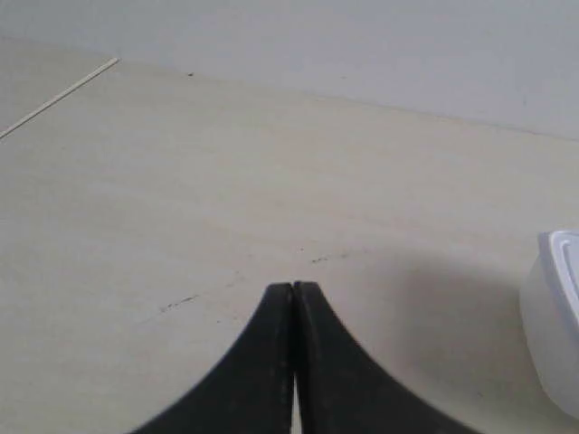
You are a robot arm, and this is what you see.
line length the bare table at (180, 199) to the point at (285, 154): 143 millimeters.
the point at (113, 374) depth value: 275 millimeters.
lens-to-point at (473, 345) distance: 327 millimeters.
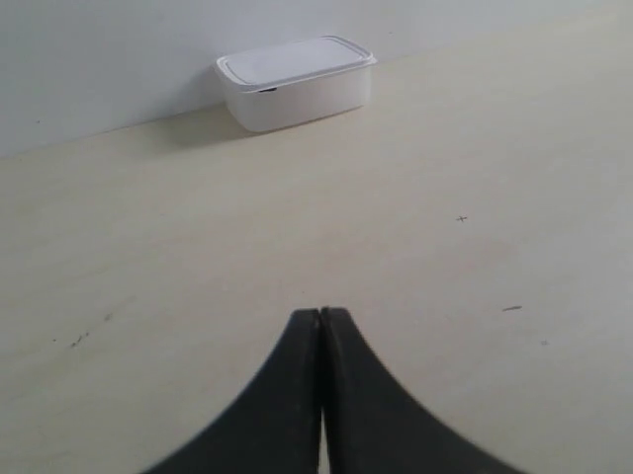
line length the point at (225, 395) to the white container at (296, 83): 369 millimeters.
the white container at (296, 83) depth value: 560 millimeters.
lens-to-point at (188, 238) distance: 435 millimeters.
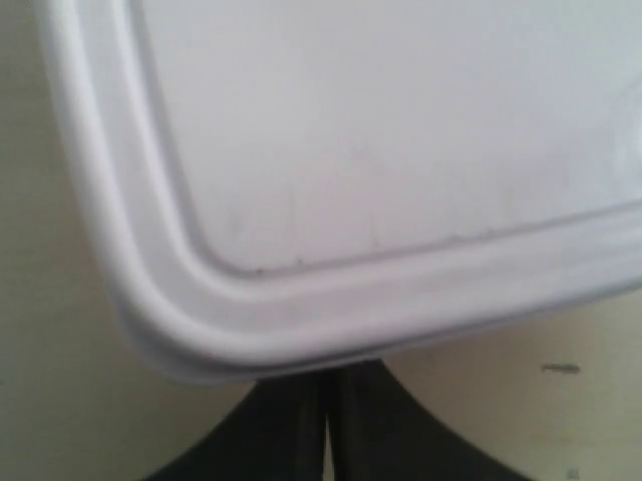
line length the point at (442, 428) to the point at (44, 237): 113 millimeters.
the point at (39, 154) depth value: 135 millimeters.
lens-to-point at (148, 353) distance: 137 millimeters.
